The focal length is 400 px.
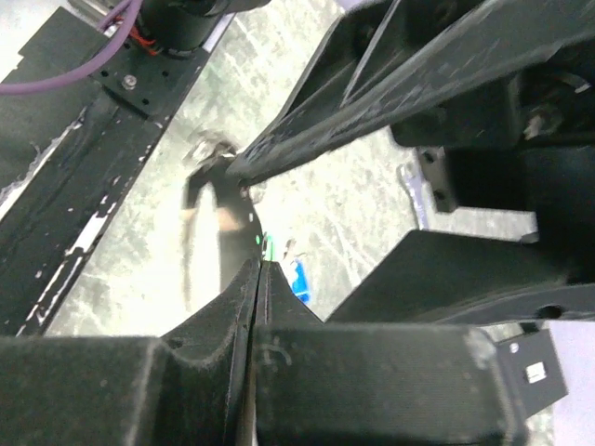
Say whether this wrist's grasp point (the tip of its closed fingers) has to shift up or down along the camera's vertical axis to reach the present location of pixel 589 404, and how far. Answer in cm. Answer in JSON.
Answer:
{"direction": "down", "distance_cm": 25.5}

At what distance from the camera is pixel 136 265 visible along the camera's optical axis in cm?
32.5

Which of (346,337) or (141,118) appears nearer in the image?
(346,337)

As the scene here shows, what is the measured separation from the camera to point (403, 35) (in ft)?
0.438

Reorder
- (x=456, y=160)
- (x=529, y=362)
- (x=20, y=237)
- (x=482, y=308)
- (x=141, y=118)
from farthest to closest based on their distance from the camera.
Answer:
(x=529, y=362), (x=141, y=118), (x=20, y=237), (x=456, y=160), (x=482, y=308)

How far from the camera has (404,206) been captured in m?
0.561

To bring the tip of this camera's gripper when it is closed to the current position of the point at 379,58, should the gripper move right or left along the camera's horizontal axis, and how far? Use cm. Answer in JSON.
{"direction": "right", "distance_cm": 3.8}

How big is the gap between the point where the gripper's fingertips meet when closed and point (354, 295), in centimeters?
4.4

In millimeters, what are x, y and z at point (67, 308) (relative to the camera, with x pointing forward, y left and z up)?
(287, 169, -63)

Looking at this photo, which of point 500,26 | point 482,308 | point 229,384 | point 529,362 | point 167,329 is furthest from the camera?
point 529,362

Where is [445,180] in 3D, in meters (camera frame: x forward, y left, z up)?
(0.179, -0.065, 0.018)

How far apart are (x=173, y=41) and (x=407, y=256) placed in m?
0.315

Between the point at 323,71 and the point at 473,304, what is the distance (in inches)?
3.76

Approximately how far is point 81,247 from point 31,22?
0.194 metres

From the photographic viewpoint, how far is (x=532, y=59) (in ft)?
0.328

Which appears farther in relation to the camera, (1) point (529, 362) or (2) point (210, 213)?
(1) point (529, 362)

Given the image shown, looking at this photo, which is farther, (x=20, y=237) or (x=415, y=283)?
(x=20, y=237)

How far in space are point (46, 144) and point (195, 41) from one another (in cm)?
17.0

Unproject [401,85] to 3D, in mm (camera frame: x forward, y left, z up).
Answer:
(105, -27, 36)

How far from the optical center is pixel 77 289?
0.966ft

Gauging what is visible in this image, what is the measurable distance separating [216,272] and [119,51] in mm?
219

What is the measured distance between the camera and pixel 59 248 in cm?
29.3

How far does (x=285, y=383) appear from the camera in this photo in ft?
0.104

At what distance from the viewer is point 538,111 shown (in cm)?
14.0

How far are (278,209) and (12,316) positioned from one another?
0.251 metres

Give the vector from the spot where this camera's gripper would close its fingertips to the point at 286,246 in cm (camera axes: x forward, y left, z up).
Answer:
(27.3, -0.1, -0.7)

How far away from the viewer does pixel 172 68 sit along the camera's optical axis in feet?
1.271
